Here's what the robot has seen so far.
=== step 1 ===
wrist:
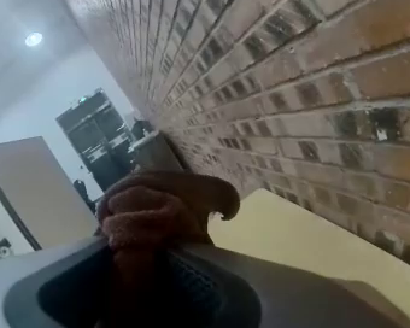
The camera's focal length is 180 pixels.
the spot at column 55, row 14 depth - 275 centimeters.
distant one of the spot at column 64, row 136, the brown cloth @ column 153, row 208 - The spot at column 64, row 136.
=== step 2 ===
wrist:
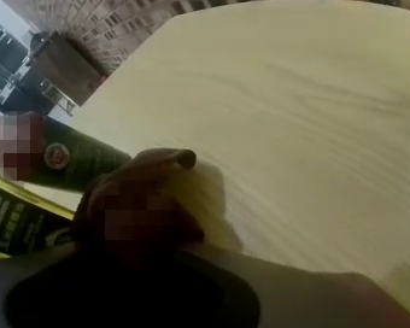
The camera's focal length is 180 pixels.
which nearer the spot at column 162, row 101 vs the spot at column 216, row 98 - The spot at column 216, row 98.
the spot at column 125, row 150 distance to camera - 21 centimeters.
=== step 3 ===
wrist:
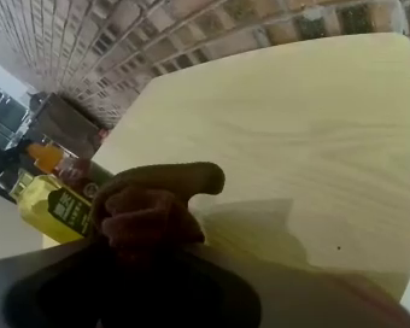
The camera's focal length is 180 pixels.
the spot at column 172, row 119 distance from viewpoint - 33 centimeters.
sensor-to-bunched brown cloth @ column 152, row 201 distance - 10 centimeters.
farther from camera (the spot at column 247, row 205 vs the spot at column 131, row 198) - The spot at column 247, row 205.
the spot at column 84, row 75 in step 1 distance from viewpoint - 416 centimeters.
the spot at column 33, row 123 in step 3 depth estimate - 116 centimeters.
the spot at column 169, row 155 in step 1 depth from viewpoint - 207 centimeters.
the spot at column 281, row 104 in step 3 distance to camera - 22 centimeters.
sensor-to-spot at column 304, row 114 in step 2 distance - 14 centimeters.
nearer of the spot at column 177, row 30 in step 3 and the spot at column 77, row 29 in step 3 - The spot at column 177, row 30 in step 3.
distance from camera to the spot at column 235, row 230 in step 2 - 12 centimeters.
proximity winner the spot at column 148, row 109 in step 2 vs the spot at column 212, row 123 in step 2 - The spot at column 212, row 123 in step 2.
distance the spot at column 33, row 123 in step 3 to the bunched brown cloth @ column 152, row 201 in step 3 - 191 centimeters.
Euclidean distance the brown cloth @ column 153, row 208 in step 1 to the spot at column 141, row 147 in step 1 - 194 centimeters.
